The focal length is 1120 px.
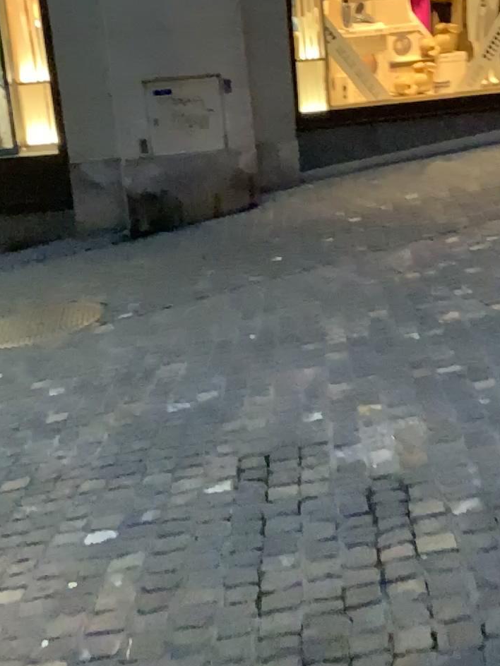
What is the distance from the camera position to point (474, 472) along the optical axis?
326 centimetres

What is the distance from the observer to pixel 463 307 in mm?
4893

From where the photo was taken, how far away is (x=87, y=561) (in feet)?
10.4

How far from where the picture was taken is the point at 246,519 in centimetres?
324

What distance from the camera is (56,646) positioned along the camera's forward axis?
9.04 feet

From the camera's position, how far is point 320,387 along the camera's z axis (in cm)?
426

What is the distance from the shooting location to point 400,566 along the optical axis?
2797mm

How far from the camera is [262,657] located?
2536 millimetres
